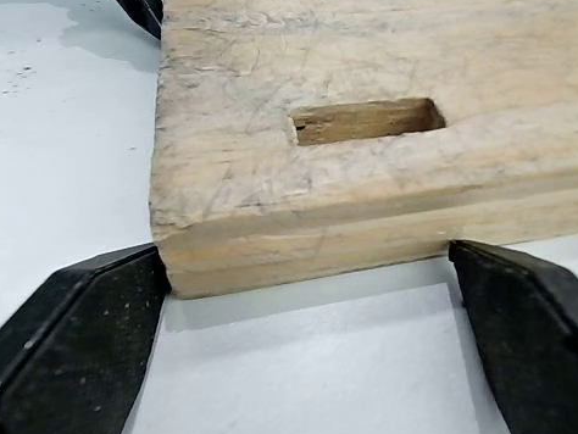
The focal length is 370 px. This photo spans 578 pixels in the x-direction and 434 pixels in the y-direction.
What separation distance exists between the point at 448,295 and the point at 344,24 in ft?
0.29

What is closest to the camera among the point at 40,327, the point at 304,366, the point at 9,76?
the point at 40,327

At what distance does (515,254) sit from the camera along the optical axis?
0.07 m

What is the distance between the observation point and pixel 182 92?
9.9 cm

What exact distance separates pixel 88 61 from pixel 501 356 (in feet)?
0.63

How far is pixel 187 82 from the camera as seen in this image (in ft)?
0.33

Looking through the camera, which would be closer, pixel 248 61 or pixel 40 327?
pixel 40 327

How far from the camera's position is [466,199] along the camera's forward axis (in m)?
0.08

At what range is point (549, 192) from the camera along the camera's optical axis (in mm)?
87

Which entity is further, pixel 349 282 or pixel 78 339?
pixel 349 282

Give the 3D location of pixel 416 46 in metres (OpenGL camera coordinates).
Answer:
(0.038, 0.050, -0.109)

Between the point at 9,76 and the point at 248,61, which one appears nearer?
the point at 248,61

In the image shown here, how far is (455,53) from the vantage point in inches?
4.24

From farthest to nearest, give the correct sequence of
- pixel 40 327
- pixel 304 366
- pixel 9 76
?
pixel 9 76 > pixel 304 366 > pixel 40 327

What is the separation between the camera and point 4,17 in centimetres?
21.2

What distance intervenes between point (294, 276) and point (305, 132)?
37 millimetres

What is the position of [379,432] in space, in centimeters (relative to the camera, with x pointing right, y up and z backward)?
(1.9, -4.4, -7.3)

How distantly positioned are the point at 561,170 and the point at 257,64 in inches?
3.21

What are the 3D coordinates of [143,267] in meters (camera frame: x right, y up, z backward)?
(-0.031, -0.011, -0.082)

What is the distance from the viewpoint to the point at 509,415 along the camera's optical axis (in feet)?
0.23

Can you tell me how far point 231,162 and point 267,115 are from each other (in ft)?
0.06

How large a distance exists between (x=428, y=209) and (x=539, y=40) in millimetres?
77

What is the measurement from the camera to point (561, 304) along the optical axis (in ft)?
0.19
